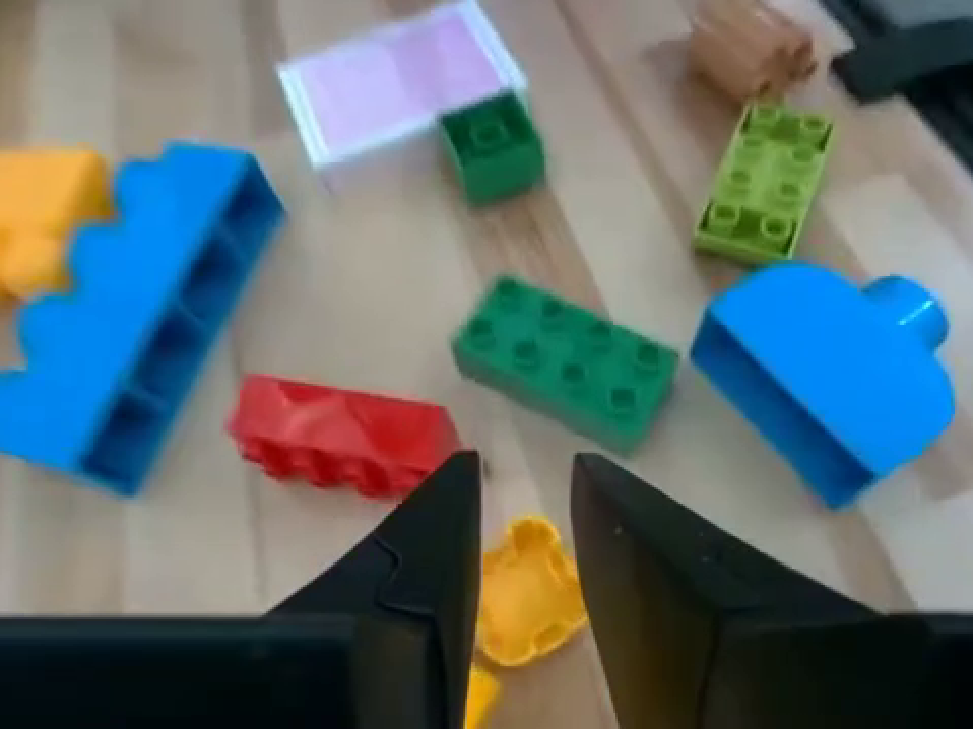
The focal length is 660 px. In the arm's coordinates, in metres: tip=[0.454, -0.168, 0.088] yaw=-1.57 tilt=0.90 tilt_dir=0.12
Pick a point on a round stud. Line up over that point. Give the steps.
Round stud: pixel (913, 311)
Where the gripper would land: (556, 590)
Offset right in the image ≈ 0.107 m
Offset up in the image ≈ 0.070 m
Image right, in the arm's axes = (cos(yaw), sin(yaw)) = (cos(-1.57), sin(-1.57)) = (0.001, -1.000)
Image up, in the arm's axes = (-sin(yaw), cos(yaw)) = (1.000, 0.001)
Move = offset right × image right + offset up × image up = 0.107 × (0.001, -1.000) + 0.070 × (1.000, 0.001) = (0.070, -0.107) m
Goal = tip + move = (0.454, -0.168) + (0.070, -0.107) = (0.524, -0.275) m
Distance to move = √(0.070² + (-0.107)²) = 0.128 m
Lined up before moving (within 0.02 m)? 0.128 ≥ 0.02, so no
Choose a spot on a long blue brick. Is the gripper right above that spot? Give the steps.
Long blue brick: pixel (122, 334)
Where the gripper would land: (556, 590)
Offset right in the image ≈ -0.133 m
Offset up in the image ≈ 0.080 m
Image right, in the arm's axes = (cos(yaw), sin(yaw)) = (cos(-1.57), sin(-1.57)) = (0.001, -1.000)
Image up, in the arm's axes = (-sin(yaw), cos(yaw)) = (1.000, 0.001)
Move = offset right × image right + offset up × image up = -0.133 × (0.001, -1.000) + 0.080 × (1.000, 0.001) = (0.080, 0.133) m
Goal = tip + move = (0.454, -0.168) + (0.080, 0.133) = (0.534, -0.035) m
Distance to move = √(0.080² + 0.133²) = 0.155 m
Lined up (within 0.02 m)? 0.155 ≥ 0.02, so no
